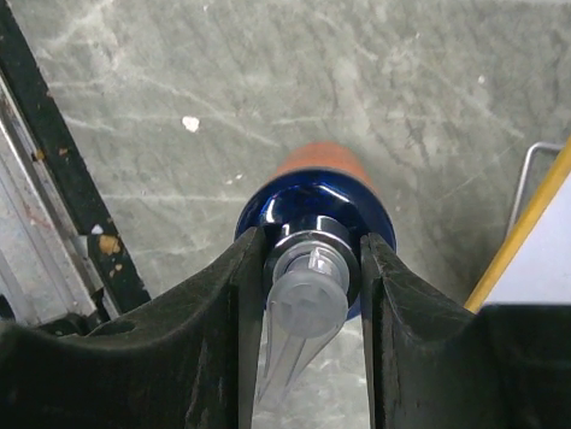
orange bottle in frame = Yes.
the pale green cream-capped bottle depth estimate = Can't see any pale green cream-capped bottle.
